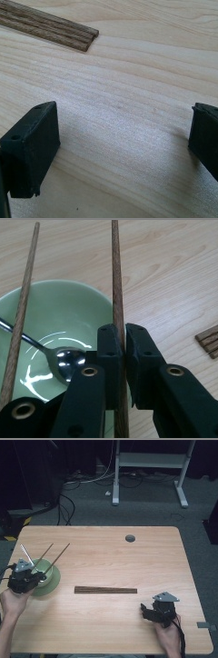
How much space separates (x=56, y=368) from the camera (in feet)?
0.541

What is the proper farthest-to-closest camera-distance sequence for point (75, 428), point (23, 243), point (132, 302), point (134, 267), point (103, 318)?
point (23, 243)
point (134, 267)
point (132, 302)
point (103, 318)
point (75, 428)

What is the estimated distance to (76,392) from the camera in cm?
6.2

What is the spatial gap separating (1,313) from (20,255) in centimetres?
16.4

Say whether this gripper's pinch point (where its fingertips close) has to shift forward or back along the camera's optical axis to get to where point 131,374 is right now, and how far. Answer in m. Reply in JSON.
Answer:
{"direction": "back", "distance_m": 0.026}

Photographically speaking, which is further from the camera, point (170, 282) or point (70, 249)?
point (70, 249)

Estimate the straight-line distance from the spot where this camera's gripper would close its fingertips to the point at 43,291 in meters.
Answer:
0.096

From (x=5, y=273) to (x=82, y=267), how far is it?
0.359ft

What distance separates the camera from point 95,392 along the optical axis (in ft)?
0.203

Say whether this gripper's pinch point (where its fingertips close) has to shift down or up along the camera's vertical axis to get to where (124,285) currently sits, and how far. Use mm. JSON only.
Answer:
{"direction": "up", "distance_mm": 63}

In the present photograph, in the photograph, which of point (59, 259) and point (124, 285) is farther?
point (59, 259)

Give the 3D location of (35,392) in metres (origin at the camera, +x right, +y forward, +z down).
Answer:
(-0.069, 0.181, 0.059)

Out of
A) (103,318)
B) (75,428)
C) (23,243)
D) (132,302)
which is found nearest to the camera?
(75,428)

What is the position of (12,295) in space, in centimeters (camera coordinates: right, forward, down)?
(-8.3, 16.3, -2.9)

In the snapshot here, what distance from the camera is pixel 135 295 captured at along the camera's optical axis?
0.252 metres

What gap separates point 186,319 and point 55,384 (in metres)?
0.163

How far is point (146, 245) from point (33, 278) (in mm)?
173

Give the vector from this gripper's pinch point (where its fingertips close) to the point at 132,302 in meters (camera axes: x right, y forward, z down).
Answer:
(0.023, 0.133, -0.040)

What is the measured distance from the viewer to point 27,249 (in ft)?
0.969

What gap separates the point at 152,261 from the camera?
283 mm

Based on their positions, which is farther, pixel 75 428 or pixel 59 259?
pixel 59 259

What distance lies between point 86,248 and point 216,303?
7.71 inches

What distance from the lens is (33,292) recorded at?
17.0 cm

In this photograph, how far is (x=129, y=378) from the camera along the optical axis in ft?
0.289

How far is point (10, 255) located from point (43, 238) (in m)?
0.059

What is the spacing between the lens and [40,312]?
18.3 cm

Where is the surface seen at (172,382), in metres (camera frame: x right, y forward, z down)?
(0.021, 0.066, 0.018)
